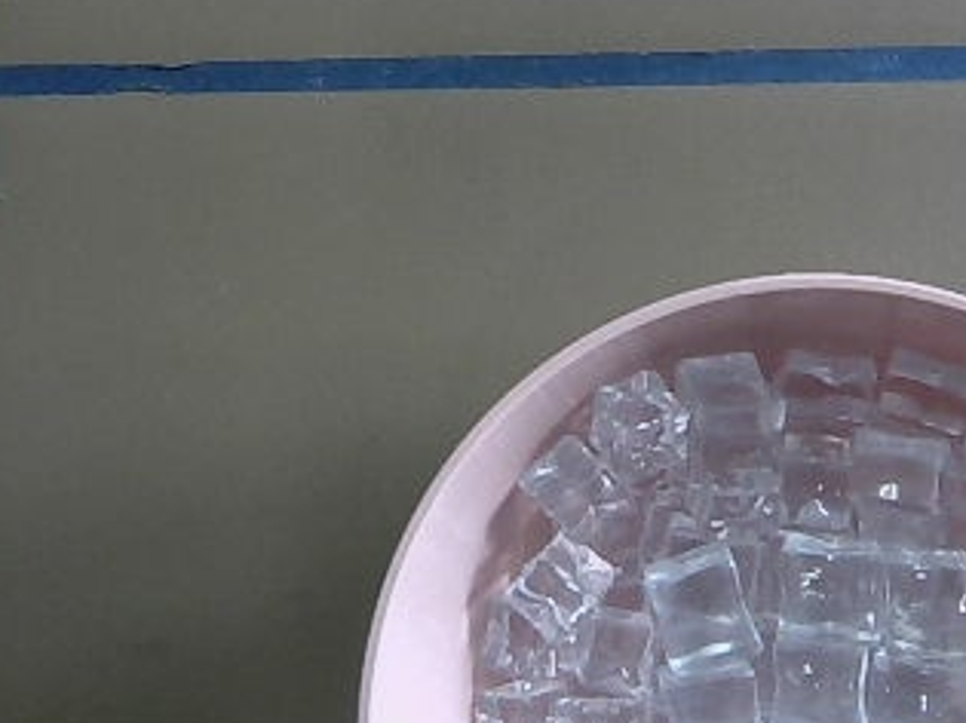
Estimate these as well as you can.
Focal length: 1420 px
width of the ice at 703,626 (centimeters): 2.3
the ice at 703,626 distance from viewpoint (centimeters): 34.7
